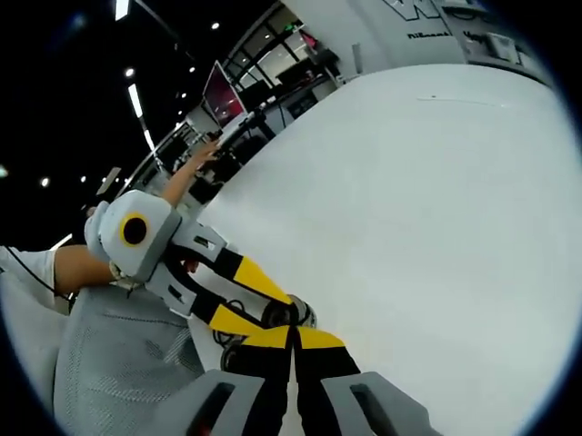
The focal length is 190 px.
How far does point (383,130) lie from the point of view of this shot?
260 millimetres

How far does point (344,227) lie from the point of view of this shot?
184 millimetres

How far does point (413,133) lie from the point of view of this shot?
212 millimetres

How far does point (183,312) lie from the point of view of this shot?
128 millimetres

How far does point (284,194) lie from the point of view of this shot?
294 millimetres

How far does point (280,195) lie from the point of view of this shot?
296 millimetres

